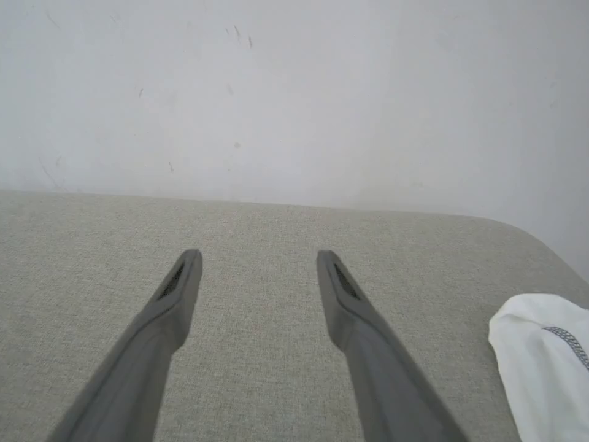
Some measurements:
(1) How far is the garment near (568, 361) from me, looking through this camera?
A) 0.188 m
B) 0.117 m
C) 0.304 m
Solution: A
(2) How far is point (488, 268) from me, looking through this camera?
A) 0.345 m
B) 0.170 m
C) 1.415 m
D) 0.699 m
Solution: A
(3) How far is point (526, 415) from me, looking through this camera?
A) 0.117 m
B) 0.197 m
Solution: B
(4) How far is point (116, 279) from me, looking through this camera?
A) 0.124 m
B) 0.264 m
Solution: B
